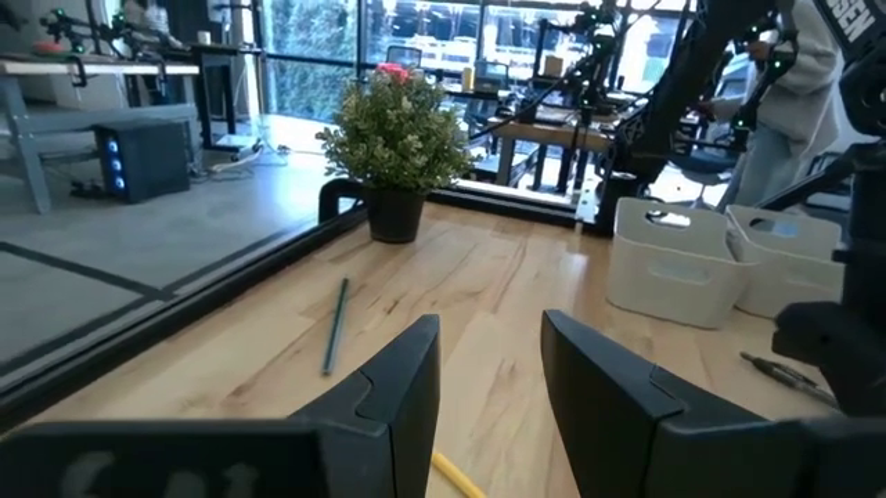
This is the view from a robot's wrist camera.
### What's the forward offset of the black pen located at (777, 371) from the fingertips along the tool axis? (in millimetres) Leave out the unit.
252

### Up or down from the gripper's aim in the wrist cam: how far to the yellow pencil? (in millimetres)
down 171

### to reach the black pen located at (777, 371) do the jaws go right?
Yep.

### Looking at the image, how far left or right of the fingertips is the yellow pencil? (in millimetres)
left 7

### Is it an upward or downward move in the gripper's image to point at the black pen located at (777, 371)?
down

### What's the camera's distance to the yellow pencil? (in millimetres) Leave out the unit.
280

